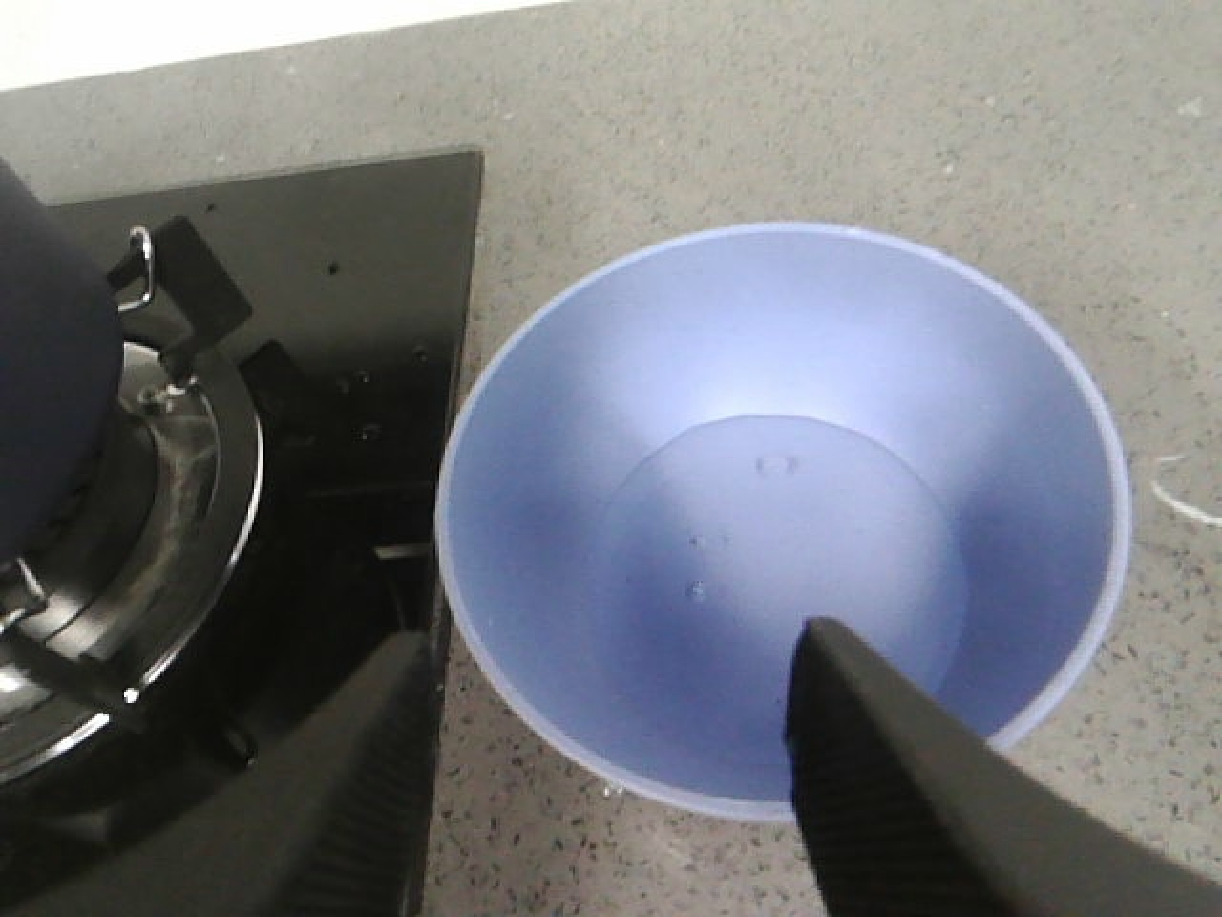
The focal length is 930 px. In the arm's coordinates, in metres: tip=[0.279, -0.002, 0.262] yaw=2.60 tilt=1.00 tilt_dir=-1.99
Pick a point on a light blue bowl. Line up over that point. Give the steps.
Light blue bowl: at (766, 428)
Where the gripper would land: (695, 825)
Gap right in the image ≈ 0.025 m
Gap up in the image ≈ 0.126 m
Image right, in the arm's axes = (cos(yaw), sin(yaw)) = (cos(2.60), sin(2.60)) = (-0.857, 0.516)
Image up, in the arm's axes = (-sin(yaw), cos(yaw)) = (-0.516, -0.857)
Move = gap right * image right + gap up * image up = 0.025 * (-0.857, 0.516) + 0.126 * (-0.516, -0.857) = (-0.086, -0.095) m
Goal = tip + move = (0.279, -0.002) + (-0.086, -0.095) = (0.193, -0.097) m
Distance to move = sqrt((-0.086)^2 + (-0.095)^2) = 0.128 m
Lined up before moving (within 0.02 m)? 0.128 >= 0.02, so no
